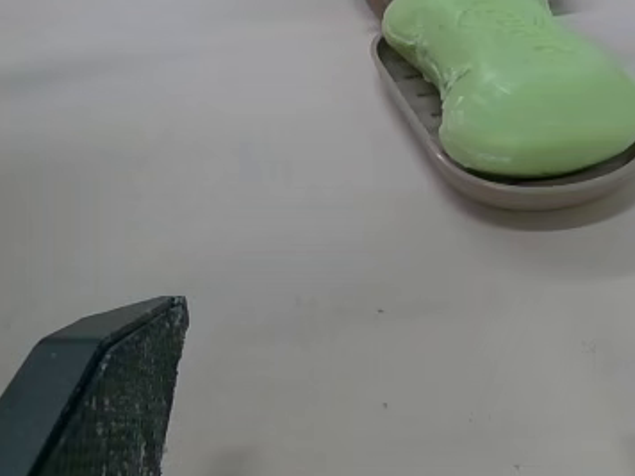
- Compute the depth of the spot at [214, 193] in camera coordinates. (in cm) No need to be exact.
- It's roughly 20 cm from the lens.
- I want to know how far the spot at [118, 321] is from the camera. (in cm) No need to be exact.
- Roughly 9 cm from the viewpoint.
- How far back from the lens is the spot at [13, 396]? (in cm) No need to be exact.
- Close to 7 cm.
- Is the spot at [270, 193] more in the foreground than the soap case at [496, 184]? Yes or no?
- no
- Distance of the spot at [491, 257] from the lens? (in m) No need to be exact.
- It's 0.17 m away.
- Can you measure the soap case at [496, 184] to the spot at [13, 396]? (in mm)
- 127 mm
